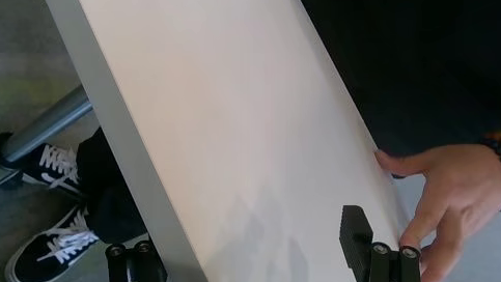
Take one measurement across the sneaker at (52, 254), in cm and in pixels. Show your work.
Physical size ≈ 10.1 cm
Opposite edges: (38, 234), (64, 272)
Apparent size = sqrt((64 - 38)^2 + (272 - 234)^2) = 46 px
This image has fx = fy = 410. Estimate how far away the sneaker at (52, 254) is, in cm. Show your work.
Depth = focal length * physical size / apparent size = 410 * 10.1 / 46 = 90.0 cm
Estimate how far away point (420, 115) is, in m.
0.525
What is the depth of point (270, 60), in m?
0.304
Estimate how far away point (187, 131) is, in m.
0.172
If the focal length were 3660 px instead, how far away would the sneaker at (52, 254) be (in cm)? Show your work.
Depth = focal length * physical size / apparent size = 3660 * 10.1 / 46 = 803.6 cm
